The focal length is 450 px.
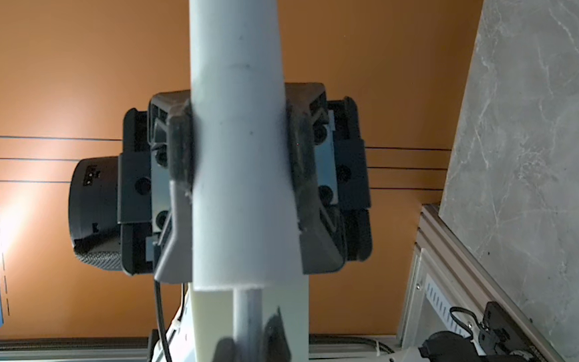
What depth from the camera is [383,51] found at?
28.21 inches

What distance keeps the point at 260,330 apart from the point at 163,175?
81mm

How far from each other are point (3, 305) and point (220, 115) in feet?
2.893

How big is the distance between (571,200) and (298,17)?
16.21 inches

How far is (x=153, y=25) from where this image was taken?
63.3cm

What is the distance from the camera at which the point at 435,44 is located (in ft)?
2.382

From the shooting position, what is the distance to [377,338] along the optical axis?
3.228 ft

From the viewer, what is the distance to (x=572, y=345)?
55.1 cm

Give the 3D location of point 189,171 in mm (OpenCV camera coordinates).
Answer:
(-23, -3, 103)

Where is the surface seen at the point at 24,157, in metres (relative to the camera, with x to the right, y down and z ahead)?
(-0.426, -0.037, 0.688)

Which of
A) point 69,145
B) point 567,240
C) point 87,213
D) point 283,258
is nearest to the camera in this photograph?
point 283,258

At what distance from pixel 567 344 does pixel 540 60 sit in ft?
0.993

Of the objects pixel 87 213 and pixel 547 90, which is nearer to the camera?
pixel 87 213

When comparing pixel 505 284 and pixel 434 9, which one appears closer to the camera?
pixel 505 284

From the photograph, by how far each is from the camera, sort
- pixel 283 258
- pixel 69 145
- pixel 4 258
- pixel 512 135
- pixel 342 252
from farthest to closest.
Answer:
pixel 4 258
pixel 69 145
pixel 512 135
pixel 342 252
pixel 283 258

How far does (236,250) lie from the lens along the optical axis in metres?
0.096

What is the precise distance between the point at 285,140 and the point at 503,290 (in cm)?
63.5

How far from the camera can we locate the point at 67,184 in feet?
2.365

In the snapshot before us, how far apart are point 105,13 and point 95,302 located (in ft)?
1.614

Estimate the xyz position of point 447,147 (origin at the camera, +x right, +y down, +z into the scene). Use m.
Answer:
(0.274, -0.062, 0.817)

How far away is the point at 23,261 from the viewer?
76.8 cm

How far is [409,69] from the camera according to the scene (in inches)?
29.06
